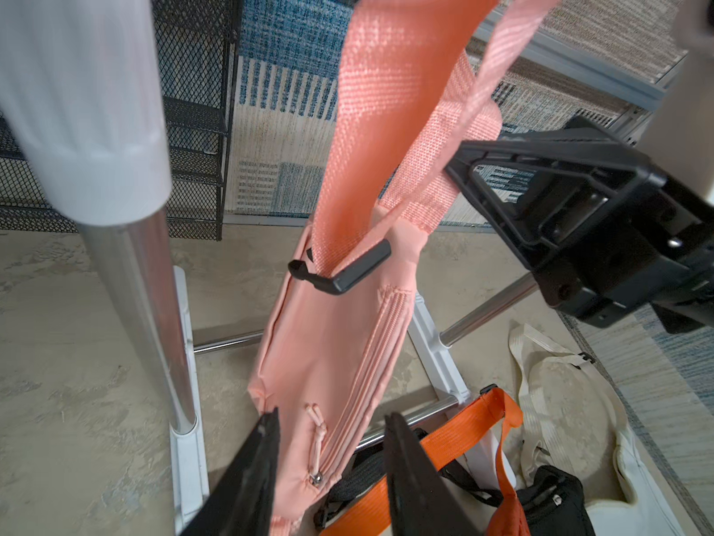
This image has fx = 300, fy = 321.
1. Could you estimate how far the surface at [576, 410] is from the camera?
The camera is 61.0 centimetres from the surface at [576, 410].
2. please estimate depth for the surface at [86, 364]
Maybe 33.3 centimetres.
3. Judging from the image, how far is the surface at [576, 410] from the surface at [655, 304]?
The distance is about 57.8 centimetres.
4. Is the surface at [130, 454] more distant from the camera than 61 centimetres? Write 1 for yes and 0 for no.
0
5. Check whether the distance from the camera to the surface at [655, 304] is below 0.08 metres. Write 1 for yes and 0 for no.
0
